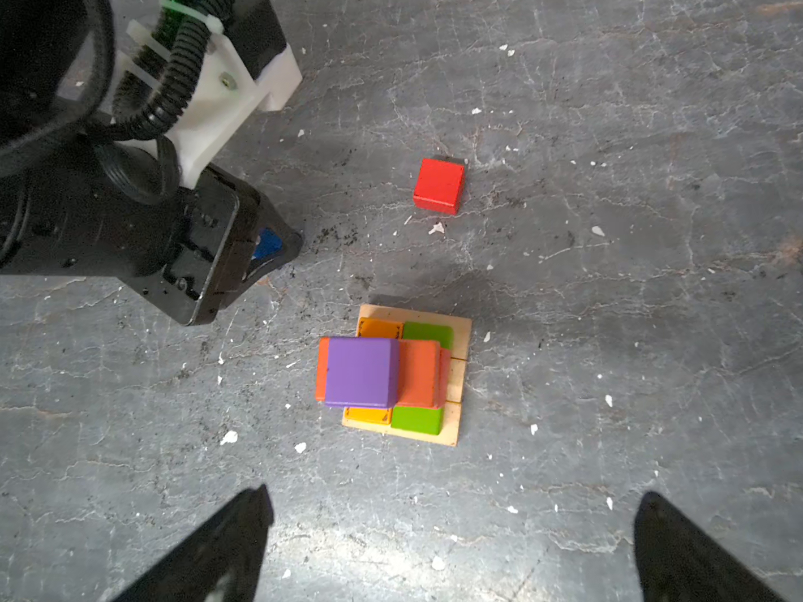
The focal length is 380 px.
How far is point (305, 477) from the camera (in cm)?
25.3
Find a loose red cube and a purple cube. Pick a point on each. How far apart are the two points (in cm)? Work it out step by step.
Loose red cube: pixel (439, 184), depth ~ 26.2 cm
Purple cube: pixel (360, 371), depth ~ 17.1 cm
Offset in the image plane ~ 10.7 cm
Depth offset = 26.2 - 17.1 = 9.1 cm
Total distance = sqrt(offset in the image plane**2 + depth offset**2) = sqrt(10.7**2 + 9.1**2) = 14.0 cm
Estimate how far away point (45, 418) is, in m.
0.28
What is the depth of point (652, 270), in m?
0.25
